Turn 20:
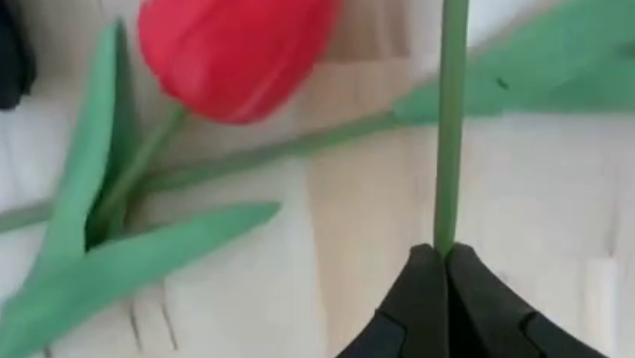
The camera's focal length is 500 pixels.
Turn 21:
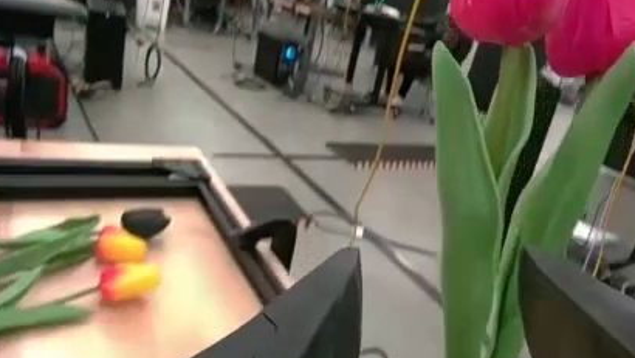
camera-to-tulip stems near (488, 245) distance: 13.7 cm.
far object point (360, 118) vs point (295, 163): Point (360, 118).
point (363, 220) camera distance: 280.0 cm.
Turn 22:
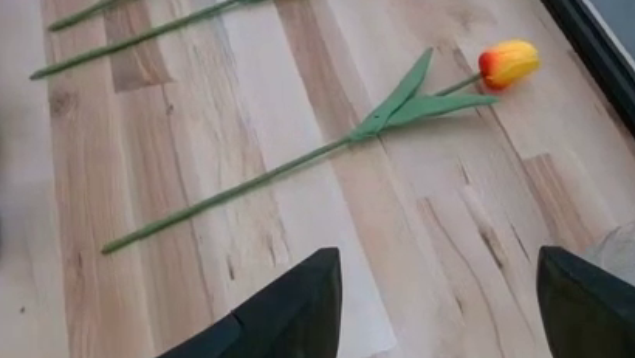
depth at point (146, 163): 35.7 cm.
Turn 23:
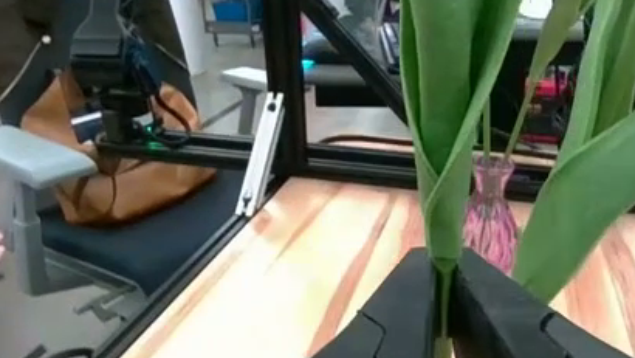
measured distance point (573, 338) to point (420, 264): 3.5 cm.
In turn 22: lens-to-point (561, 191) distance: 33.3 cm.
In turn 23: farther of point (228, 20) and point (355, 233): Point (228, 20).
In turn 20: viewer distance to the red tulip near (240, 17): 10.8 cm.
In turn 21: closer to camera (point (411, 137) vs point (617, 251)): Point (617, 251).
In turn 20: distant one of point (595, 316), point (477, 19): Point (595, 316).
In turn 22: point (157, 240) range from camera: 33.0 cm.
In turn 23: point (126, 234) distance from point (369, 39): 64.2 cm.
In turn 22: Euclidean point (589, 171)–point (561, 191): 3.0 cm.
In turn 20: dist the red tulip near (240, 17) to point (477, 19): 5.9 cm.
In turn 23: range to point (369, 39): 106.7 cm.
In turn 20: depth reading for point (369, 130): 13.3 cm.
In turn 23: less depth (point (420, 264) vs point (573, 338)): Point (573, 338).
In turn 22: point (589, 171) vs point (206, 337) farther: Point (589, 171).
